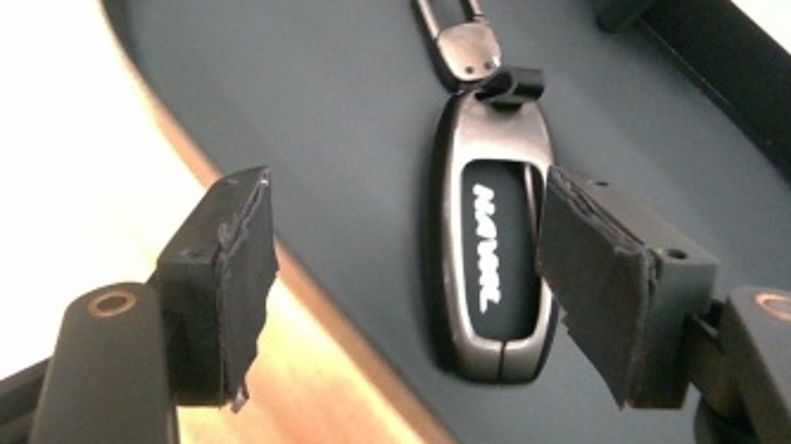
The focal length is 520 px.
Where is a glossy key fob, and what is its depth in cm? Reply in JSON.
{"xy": [495, 150], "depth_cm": 15.6}
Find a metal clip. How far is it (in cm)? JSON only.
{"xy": [466, 39], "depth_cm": 17.4}
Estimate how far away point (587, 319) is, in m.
0.085
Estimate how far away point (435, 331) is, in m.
0.158
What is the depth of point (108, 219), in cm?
15.8
